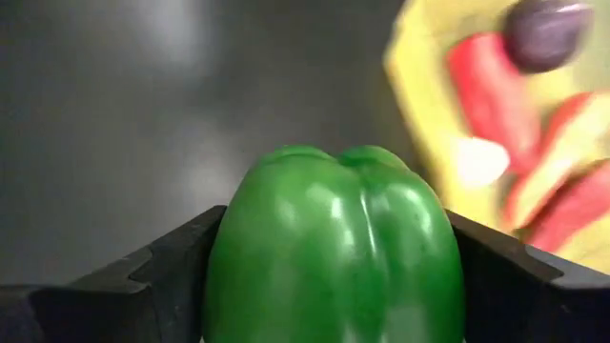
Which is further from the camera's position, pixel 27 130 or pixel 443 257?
pixel 27 130

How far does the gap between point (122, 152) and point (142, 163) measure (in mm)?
18

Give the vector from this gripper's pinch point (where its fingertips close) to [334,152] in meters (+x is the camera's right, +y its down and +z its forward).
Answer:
(0.015, -0.033, 0.158)

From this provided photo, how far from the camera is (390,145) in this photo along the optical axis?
0.274 m

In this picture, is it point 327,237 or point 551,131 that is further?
point 551,131

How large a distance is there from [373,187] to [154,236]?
22.0cm

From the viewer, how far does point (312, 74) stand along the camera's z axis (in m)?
0.277

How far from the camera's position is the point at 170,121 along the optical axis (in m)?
0.258

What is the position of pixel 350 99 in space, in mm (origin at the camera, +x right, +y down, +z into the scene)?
(41, -62, 277)

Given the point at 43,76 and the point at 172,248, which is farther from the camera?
the point at 43,76

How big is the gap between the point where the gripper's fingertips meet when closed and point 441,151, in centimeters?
17.1

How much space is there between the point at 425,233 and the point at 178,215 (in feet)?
0.715

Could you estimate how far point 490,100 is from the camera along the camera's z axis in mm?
259

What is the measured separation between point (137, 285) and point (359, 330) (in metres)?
0.047

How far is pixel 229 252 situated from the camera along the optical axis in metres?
0.076

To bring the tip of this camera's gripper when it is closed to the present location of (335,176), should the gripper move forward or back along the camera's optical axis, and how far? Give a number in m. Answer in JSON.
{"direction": "back", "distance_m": 0.032}

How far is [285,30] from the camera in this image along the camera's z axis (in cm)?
28.0

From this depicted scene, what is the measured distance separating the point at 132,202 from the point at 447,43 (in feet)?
1.024

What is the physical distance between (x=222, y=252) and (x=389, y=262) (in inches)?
1.61

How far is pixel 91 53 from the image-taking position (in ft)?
0.852

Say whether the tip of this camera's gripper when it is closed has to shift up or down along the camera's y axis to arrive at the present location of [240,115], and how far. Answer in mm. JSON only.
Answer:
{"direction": "up", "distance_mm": 64}

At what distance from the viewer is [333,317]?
6.7 cm

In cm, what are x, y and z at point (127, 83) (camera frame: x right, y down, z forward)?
(-14.9, -7.2, 25.9)

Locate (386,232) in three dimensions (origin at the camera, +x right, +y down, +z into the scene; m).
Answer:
(0.019, 0.015, 0.073)

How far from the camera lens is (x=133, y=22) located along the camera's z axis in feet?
0.876
